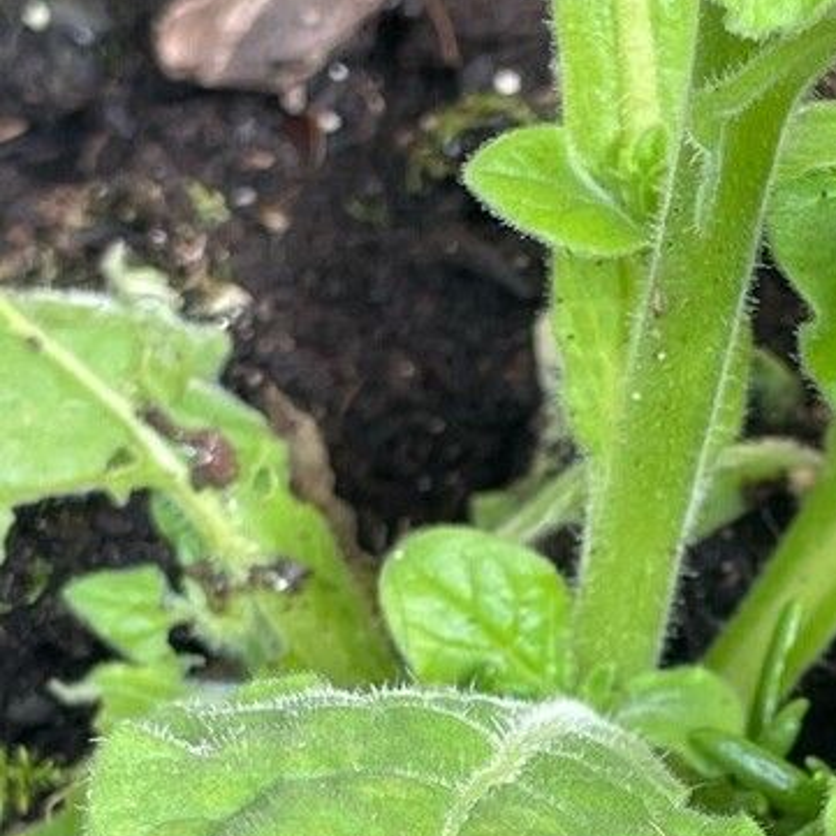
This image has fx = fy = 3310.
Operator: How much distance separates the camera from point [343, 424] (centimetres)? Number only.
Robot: 43
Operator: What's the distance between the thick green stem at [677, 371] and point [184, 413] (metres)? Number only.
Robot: 0.08
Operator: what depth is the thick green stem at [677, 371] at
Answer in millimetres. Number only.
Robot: 338
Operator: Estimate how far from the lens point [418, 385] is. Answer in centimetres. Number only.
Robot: 43
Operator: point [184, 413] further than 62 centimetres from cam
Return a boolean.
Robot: False
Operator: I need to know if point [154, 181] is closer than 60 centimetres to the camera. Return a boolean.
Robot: True
